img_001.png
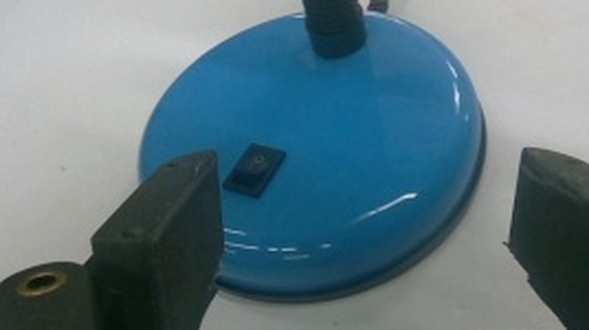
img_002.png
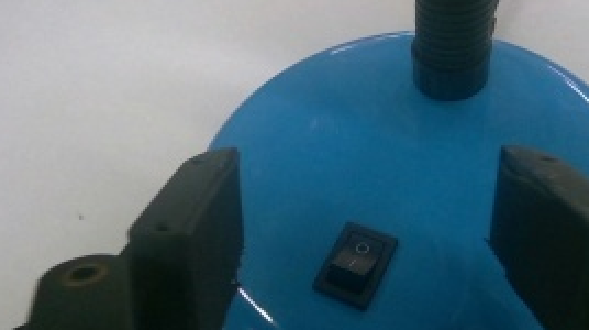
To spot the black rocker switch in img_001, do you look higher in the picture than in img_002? yes
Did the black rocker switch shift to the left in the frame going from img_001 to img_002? no
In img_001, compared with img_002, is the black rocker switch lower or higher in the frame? higher
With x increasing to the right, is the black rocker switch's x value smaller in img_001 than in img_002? yes
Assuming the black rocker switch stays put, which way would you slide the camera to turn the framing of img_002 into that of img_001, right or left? right
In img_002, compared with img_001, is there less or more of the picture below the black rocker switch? less
